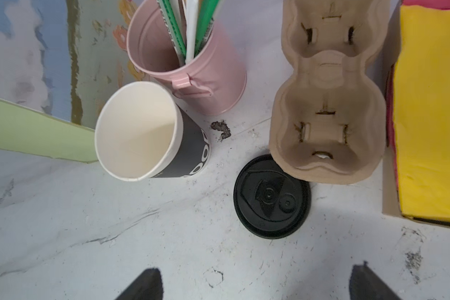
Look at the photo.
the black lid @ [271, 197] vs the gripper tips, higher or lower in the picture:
Higher.
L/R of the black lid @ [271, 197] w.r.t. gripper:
Right.
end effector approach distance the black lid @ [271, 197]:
14.6 centimeters.
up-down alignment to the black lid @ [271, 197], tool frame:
8.2 centimeters down.
